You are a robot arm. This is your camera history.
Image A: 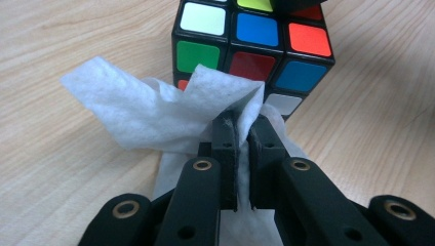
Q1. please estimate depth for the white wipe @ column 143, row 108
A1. 8.4 cm.

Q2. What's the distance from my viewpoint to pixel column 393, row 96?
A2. 15.2 cm.

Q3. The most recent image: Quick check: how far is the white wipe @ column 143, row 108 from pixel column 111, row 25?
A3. 9.4 cm.

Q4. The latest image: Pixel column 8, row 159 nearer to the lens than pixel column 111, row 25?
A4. Yes.

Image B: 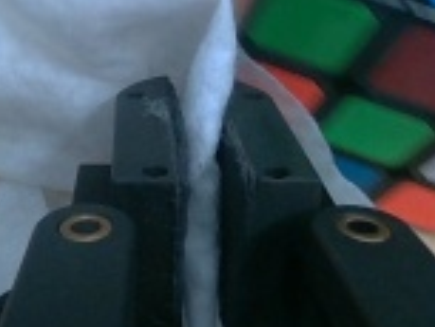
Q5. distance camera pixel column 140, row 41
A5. 8.3 cm.

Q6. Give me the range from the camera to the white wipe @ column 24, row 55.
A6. 8.3 cm.

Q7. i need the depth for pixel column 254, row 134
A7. 7.8 cm.

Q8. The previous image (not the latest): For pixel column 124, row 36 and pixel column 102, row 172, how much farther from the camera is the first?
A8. 4.1 cm.

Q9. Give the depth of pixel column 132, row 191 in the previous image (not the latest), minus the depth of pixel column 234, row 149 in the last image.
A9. 2.4 cm.

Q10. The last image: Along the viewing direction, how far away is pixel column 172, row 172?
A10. 6.8 cm.

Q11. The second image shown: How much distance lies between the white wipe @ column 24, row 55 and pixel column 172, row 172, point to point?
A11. 3.1 cm.

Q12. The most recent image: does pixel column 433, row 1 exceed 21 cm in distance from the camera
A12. No.

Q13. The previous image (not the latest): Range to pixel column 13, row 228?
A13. 8.6 cm.

